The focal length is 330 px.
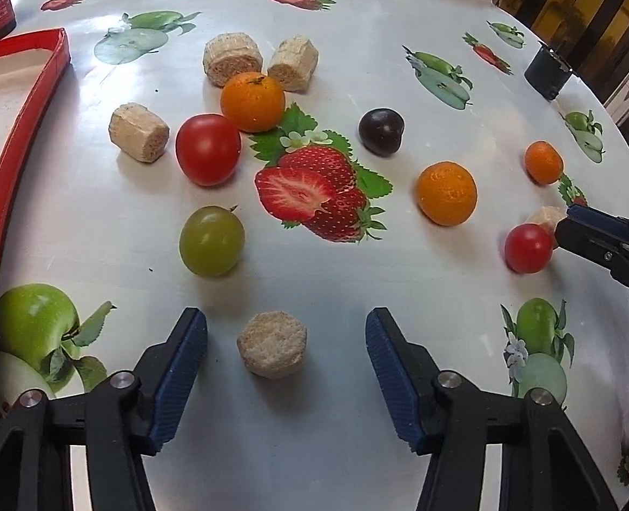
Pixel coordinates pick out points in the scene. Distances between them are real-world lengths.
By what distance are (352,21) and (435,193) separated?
227mm

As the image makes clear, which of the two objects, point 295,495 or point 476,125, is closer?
point 295,495

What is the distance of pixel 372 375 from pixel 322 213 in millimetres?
79

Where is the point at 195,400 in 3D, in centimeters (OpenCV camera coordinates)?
(-4.3, 5.5, 11.1)

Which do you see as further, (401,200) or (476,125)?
(476,125)

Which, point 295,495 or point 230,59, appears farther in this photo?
point 230,59

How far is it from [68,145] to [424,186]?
7.73 inches

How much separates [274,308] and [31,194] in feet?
0.449

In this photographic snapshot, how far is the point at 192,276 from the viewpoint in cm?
13.2

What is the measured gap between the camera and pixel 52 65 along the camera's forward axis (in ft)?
0.425

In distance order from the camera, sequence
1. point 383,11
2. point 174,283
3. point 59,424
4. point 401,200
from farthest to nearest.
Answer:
point 383,11, point 401,200, point 174,283, point 59,424

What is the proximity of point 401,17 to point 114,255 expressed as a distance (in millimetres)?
391

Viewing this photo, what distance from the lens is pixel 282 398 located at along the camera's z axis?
120 millimetres

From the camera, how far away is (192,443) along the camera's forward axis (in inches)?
4.09

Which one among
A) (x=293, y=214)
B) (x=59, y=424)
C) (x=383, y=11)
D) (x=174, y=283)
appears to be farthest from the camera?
(x=383, y=11)

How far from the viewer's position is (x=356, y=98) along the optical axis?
0.688 feet

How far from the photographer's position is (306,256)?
0.489 ft

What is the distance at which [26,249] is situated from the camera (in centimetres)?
11.2

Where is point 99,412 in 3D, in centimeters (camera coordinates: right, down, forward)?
(-4.8, 3.8, 5.9)

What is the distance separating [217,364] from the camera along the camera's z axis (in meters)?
0.119

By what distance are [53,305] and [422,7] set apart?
1.732 feet

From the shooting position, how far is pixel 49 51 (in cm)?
14.9

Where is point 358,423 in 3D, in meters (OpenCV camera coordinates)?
(0.019, 0.069, 0.123)
